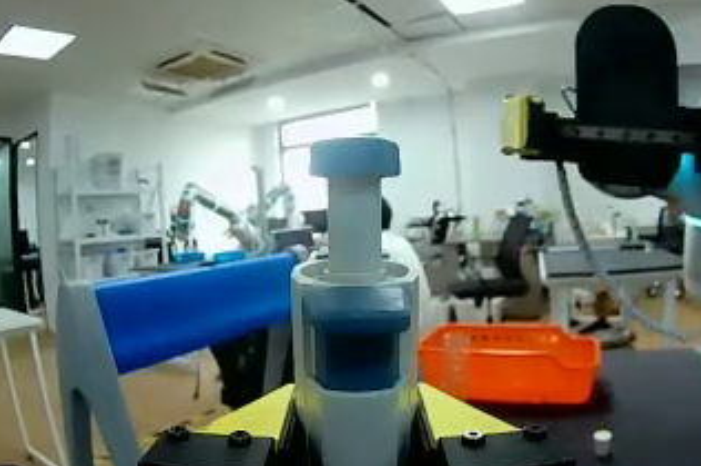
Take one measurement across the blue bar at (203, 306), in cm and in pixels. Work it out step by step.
Actual size ≈ 6.4 cm
Edge pixels: (192, 269), (214, 342)
Apparent size = √((214 − 192)² + (342 − 269)²) = 76 px
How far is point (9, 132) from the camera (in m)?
4.749
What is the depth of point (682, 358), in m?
0.689
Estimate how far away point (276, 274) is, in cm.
48.1
